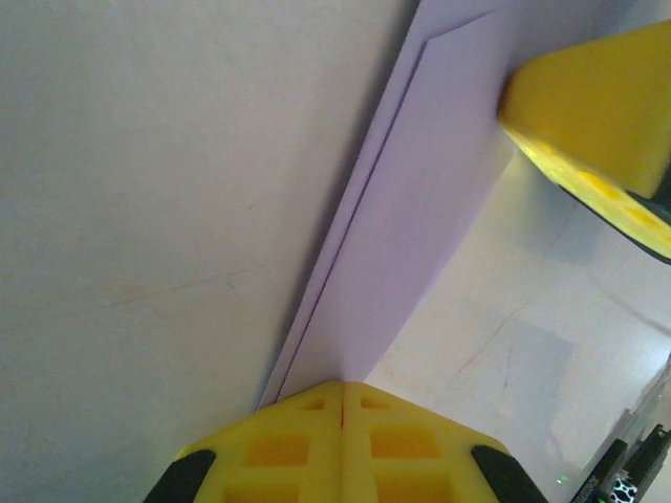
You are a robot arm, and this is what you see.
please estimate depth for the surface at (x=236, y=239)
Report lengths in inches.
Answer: Somewhere near 2.7 in.
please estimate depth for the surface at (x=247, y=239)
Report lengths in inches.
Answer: Somewhere near 2.7 in.
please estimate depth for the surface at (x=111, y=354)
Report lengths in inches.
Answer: Somewhere near 2.4 in.
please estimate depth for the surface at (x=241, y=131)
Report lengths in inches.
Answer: Somewhere near 2.5 in.
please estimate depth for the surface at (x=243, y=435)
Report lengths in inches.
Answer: Somewhere near 2.7 in.
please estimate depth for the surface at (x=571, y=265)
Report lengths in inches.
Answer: Somewhere near 7.0 in.
